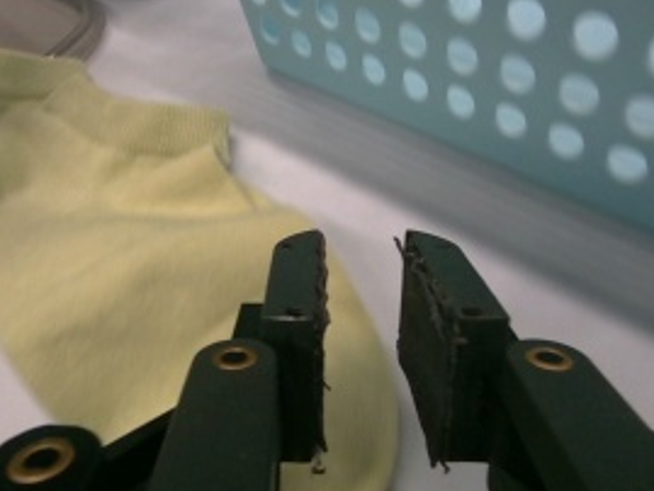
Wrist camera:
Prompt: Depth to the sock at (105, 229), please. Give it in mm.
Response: Around 158 mm

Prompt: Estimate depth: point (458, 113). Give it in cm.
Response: Around 15.1 cm

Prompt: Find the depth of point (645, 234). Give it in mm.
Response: Around 140 mm

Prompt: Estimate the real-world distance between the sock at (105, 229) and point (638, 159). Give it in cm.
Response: Around 14.4 cm

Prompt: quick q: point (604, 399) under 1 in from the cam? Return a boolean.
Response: False

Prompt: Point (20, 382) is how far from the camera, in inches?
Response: Around 5.7 in

